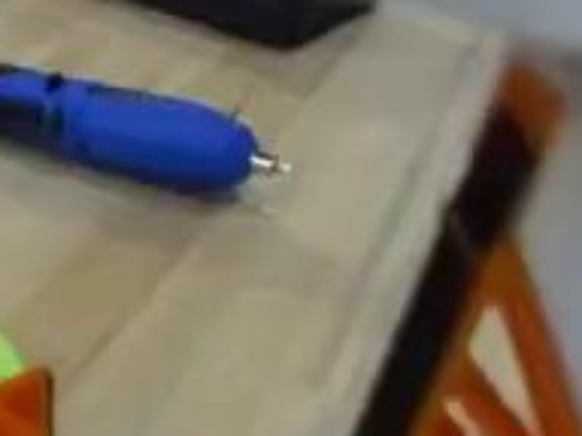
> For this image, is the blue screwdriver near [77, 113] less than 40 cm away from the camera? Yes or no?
No.
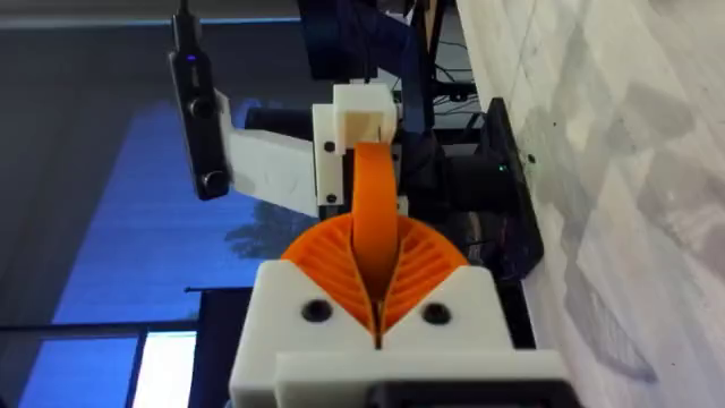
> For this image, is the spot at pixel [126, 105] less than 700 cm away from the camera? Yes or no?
Yes.
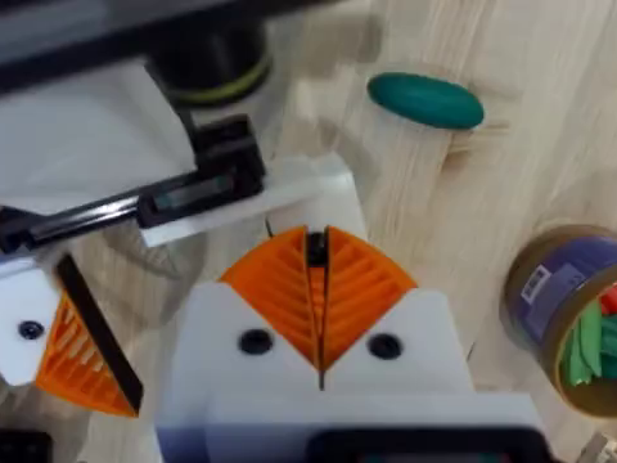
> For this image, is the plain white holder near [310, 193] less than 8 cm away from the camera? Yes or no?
No.
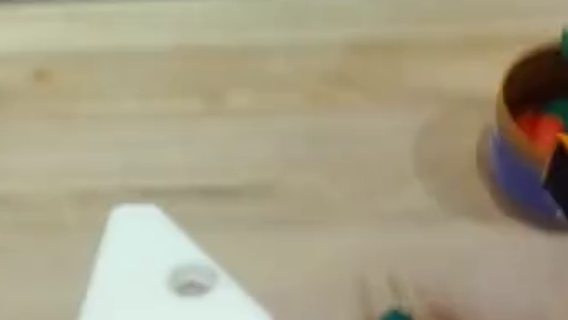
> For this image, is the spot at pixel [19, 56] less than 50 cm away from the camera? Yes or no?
No.
